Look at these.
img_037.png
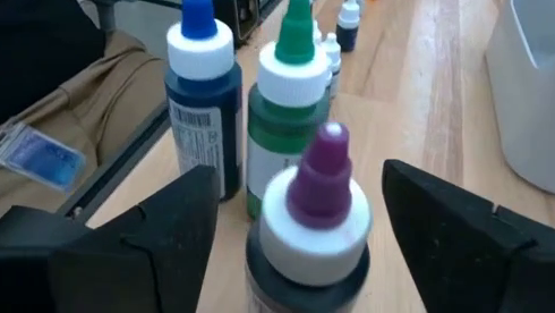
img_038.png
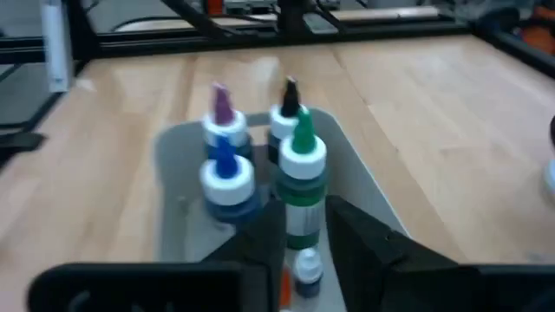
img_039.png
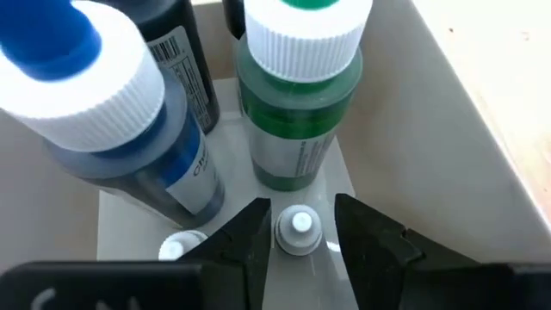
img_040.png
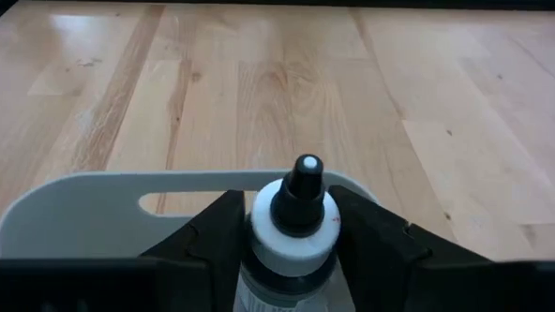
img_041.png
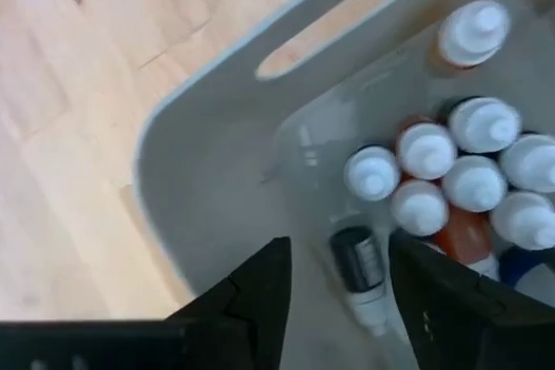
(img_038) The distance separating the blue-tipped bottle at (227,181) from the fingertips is 5.8cm.
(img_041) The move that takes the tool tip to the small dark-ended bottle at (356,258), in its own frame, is 1.0cm right, 1.8cm down and 1.9cm forward.
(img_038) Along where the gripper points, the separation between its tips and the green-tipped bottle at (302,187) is 5.8cm.
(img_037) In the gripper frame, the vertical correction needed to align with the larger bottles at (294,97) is 1.1cm up.
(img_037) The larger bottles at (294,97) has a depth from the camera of 13.9cm.
